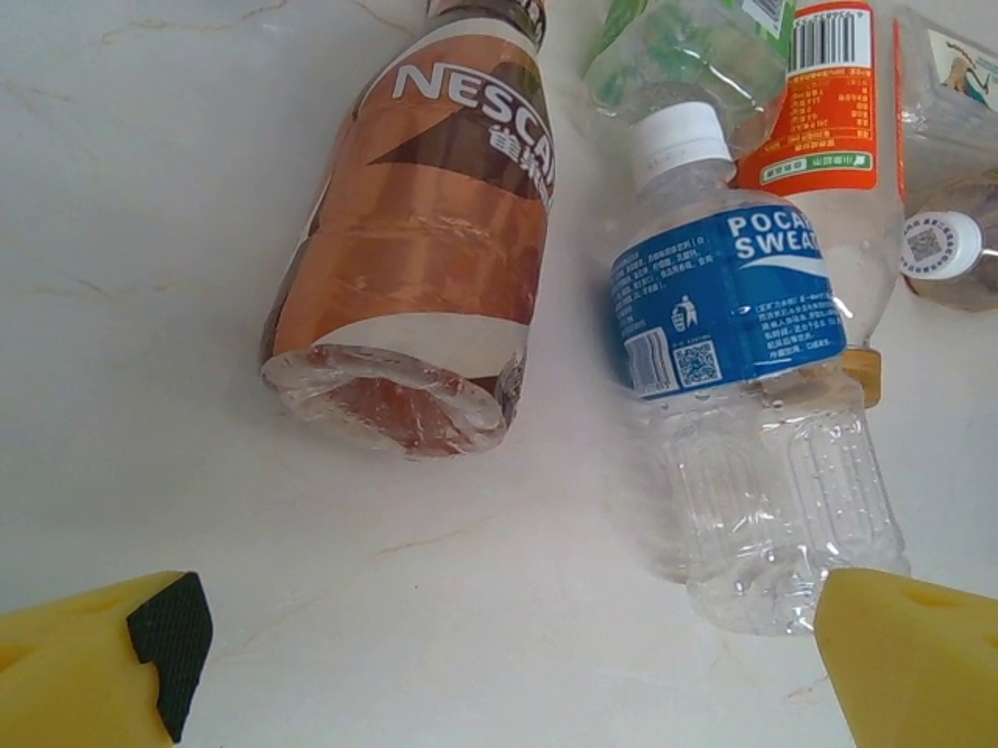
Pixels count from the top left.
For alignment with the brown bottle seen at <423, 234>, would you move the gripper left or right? left
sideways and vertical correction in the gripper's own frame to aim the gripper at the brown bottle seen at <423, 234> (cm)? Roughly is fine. 2 cm left, 4 cm up
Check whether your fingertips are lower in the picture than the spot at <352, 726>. no
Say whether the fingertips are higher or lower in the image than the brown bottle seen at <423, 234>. lower
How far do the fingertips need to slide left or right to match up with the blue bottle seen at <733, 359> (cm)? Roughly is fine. 6 cm right
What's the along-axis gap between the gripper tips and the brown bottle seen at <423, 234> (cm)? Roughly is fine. 5 cm
